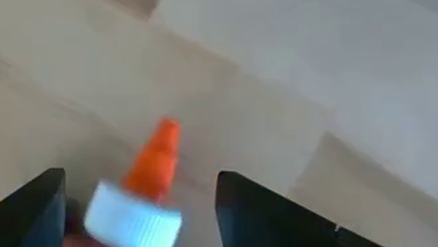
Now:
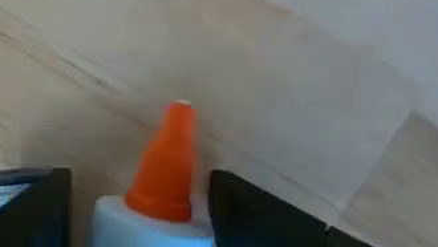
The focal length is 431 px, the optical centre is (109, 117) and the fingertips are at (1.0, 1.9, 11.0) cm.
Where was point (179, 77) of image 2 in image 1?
[154, 113]
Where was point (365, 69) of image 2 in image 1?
[289, 103]
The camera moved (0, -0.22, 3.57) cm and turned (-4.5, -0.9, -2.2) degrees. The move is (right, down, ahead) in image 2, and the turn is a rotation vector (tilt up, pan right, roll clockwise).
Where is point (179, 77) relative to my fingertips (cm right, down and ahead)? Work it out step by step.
Same point in image 1: (154, 113)
Lens distortion: small
Corrected for the turn = (154, 113) rotated by (4.5, 0.9, 2.2) degrees = (162, 81)
Shift in x = 162 - 179 = -17 px
Pixels from centre = 162 - 109 = 53 px
Depth = (focal length * move right - pixels from centre * move ahead) / shift = (431 * 0 - 53 * 3.57) / (-17) = (0 - 189.21) / (-17) = -189.21 / (-17) = 11.1 cm
Right of the camera = (x - centre x) * depth / focal length = (179 - 109) * 11.1 / 431 = 1.8 cm
Down from the camera = (y - centre y) * depth / focal length = (77 - 117) * 11.1 / 431 = -1.0 cm
From the fingertips = (right, down, depth) - fingertips = (1.8, -1.0, 11.1) - (1.0, 1.9, 11.0) = (0.8, -2.9, 0.1) cm
Is that point where the fingertips would close? no
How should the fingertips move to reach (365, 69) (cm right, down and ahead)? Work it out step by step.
Same point in image 1: (289, 103)
Lens distortion: small
Corrected for the turn = (289, 103) rotated by (4.5, 0.9, 2.2) degrees = (299, 76)
Shift in x = 299 - 365 = -66 px
Pixels from centre = 299 - 109 = 190 px
Depth = (focal length * move right - pixels from centre * move ahead) / shift = (431 * 0 - 190 * 3.57) / (-66) = (0 - 678.3) / (-66) = -678.3 / (-66) = 10.3 cm
Right of the camera = (x - centre x) * depth / focal length = (365 - 109) * 10.3 / 431 = 6.1 cm
Down from the camera = (y - centre y) * depth / focal length = (69 - 117) * 10.3 / 431 = -1.1 cm
From the fingertips = (right, down, depth) - fingertips = (6.1, -1.1, 10.3) - (1.0, 1.9, 11.0) = (5.1, -3.0, -0.7) cm
Is that point where the fingertips would close? no
